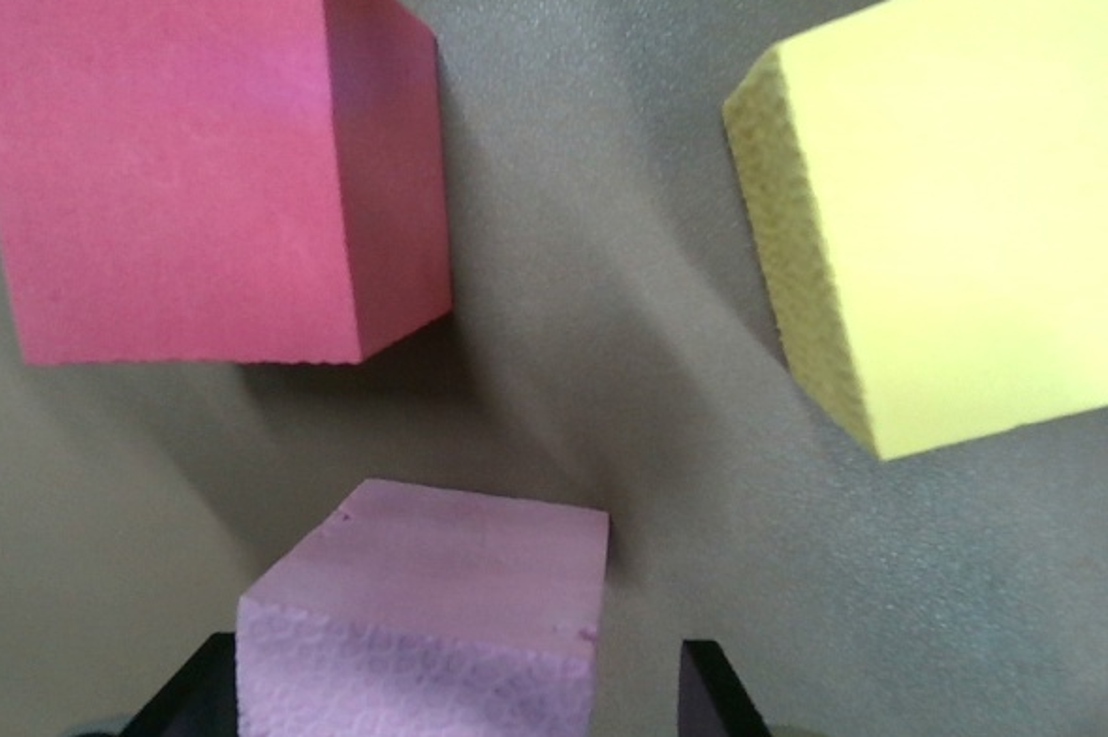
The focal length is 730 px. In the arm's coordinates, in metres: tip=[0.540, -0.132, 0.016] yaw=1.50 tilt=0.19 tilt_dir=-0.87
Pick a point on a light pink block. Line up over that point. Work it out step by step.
Light pink block: pixel (422, 677)
Going straight down, the gripper lands at: (466, 676)
Gap right in the picture ≈ 0.003 m
Gap up in the picture ≈ 0.028 m
Picture right, in the arm's axes = (cos(yaw), sin(yaw)) = (cos(1.50), sin(1.50)) = (0.071, 0.997)
Picture up, in the arm's axes = (-sin(yaw), cos(yaw)) = (-0.997, 0.071)
Move = gap right × picture right + gap up × picture up = 0.003 × (0.071, 0.997) + 0.028 × (-0.997, 0.071) = (-0.028, 0.005) m
New position = tip + move = (0.540, -0.132) + (-0.028, 0.005) = (0.512, -0.127) m
Distance to move = √((-0.028)² + 0.005²) = 0.028 m
Already lined up (within 0.02 m)? 0.028 ≥ 0.02, so no
